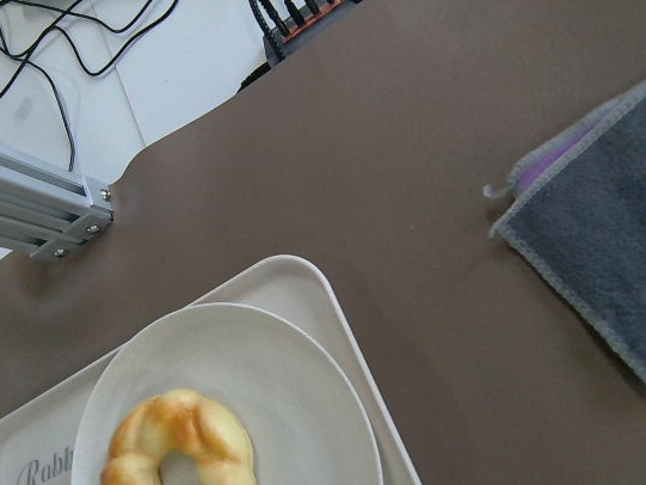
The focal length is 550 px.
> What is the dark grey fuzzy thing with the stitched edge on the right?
A folded cloth
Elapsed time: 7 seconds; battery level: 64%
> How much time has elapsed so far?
7 seconds have elapsed.
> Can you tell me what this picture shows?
A golden-brown ring-shaped pastry sits on a pale plate on a tray, on a brown surface with a grey cloth to the right and a metal frame piece and black cables at the upper left.
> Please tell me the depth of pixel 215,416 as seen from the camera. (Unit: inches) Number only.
12.1
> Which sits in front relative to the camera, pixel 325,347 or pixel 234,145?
pixel 325,347
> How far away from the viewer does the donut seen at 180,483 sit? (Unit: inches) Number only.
12.7
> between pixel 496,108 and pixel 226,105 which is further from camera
pixel 226,105
